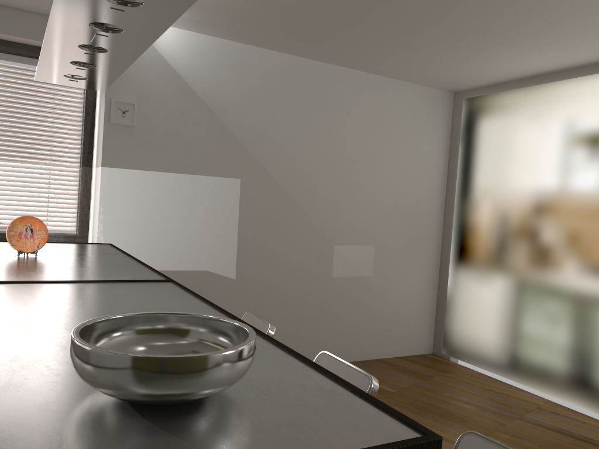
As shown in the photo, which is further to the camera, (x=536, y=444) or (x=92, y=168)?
(x=92, y=168)

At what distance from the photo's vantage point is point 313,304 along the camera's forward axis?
15.6 ft

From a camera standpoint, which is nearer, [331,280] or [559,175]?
[559,175]

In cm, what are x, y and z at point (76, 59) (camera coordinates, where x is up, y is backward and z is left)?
(66, -208, 89)

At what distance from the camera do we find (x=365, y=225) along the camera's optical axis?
16.3 feet

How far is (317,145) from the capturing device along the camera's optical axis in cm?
465

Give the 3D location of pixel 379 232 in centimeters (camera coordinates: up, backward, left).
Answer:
(-8, -505, -78)

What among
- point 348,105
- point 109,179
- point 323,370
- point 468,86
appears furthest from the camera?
point 468,86

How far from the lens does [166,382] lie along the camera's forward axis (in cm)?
76

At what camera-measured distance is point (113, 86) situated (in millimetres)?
3777

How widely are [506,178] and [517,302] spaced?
3.70 feet

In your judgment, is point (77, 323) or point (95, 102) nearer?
point (77, 323)

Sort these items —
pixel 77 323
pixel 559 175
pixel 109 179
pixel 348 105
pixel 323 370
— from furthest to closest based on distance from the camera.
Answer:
pixel 348 105, pixel 559 175, pixel 109 179, pixel 77 323, pixel 323 370

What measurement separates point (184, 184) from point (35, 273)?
7.01 ft

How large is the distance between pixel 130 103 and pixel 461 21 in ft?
7.84

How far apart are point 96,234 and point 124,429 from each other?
10.9 feet

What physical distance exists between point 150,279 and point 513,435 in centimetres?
282

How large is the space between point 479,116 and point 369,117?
1.11 meters

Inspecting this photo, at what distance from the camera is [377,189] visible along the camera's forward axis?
197 inches

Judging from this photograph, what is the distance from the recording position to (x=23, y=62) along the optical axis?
374cm

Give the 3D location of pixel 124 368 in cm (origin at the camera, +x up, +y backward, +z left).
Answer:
(-21, -75, 25)

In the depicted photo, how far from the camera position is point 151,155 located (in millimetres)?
3942

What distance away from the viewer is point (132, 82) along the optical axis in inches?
151
